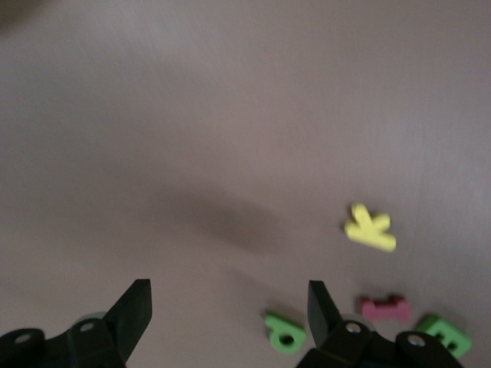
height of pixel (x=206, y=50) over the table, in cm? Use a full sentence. Relative to the table, the height of pixel (x=206, y=50) is 0.0 centimeters.
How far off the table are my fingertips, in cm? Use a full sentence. The tool tip's height over the table is 5.3 centimeters.
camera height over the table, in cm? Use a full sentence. The lens's height over the table is 19.9 centimeters.
